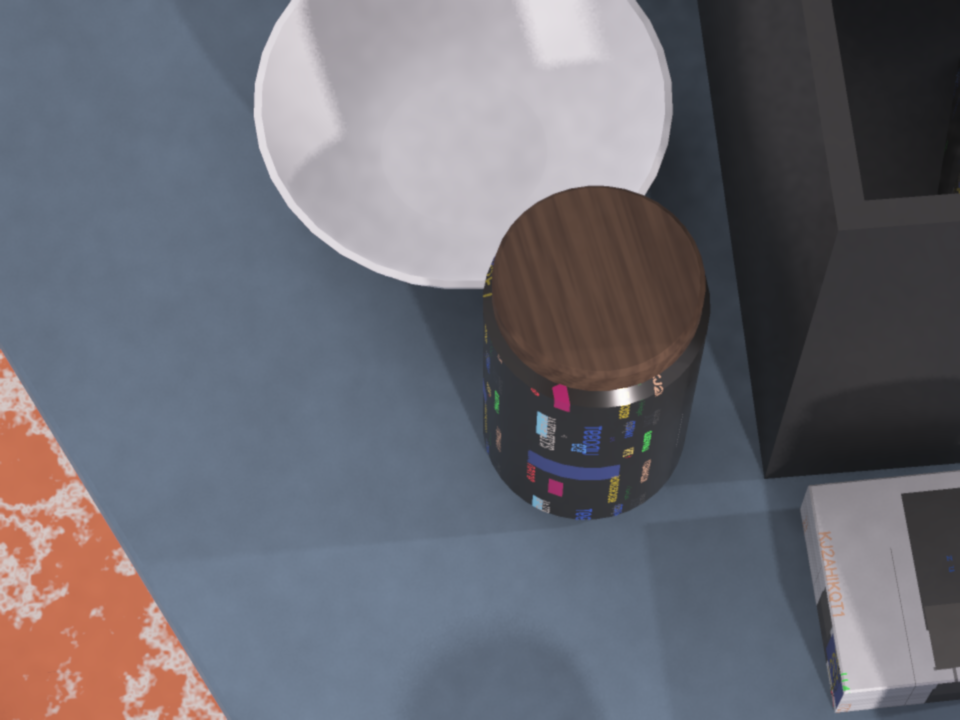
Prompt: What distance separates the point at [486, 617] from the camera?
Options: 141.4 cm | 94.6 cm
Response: 94.6 cm

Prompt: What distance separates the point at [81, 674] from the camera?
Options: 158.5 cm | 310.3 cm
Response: 158.5 cm

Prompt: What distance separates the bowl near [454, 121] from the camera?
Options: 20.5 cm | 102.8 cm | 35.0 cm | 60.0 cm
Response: 102.8 cm

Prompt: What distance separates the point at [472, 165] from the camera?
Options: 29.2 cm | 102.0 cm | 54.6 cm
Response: 102.0 cm

